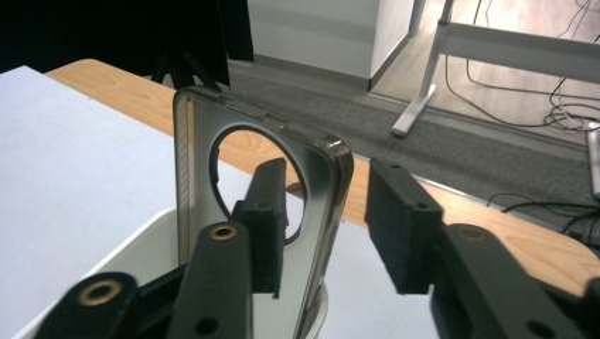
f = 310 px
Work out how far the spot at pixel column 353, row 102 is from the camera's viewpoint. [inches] 63.0 in.
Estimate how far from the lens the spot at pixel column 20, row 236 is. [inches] 10.5 in.
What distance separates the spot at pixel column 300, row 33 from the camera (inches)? 65.1 in.
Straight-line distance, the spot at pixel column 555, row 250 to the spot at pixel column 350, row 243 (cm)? 18.4 cm.
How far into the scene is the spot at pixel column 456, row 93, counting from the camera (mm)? 1642 mm.
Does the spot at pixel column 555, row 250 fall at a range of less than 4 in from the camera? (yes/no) No.
